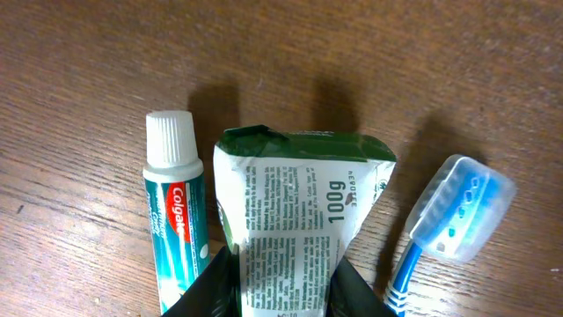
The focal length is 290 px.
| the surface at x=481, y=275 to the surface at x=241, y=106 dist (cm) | 12.3 |
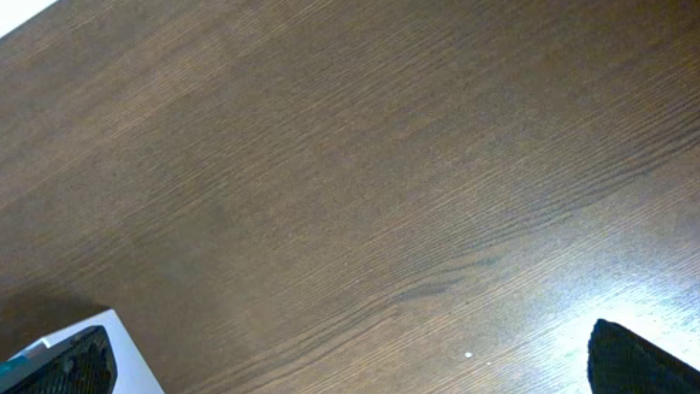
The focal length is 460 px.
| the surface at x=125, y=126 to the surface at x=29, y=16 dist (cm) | 14.9 |
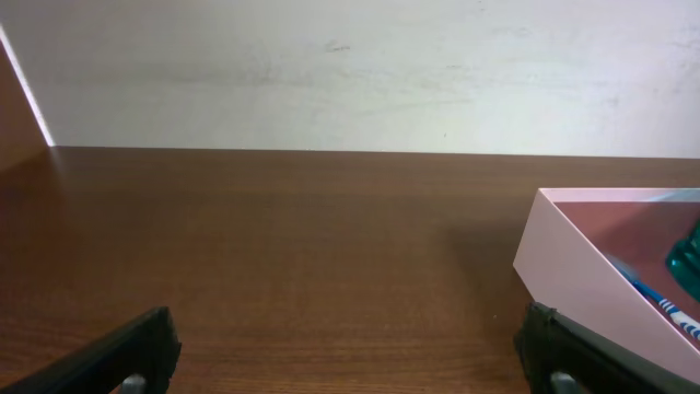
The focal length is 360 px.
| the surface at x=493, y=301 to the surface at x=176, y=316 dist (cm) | 28.7 |
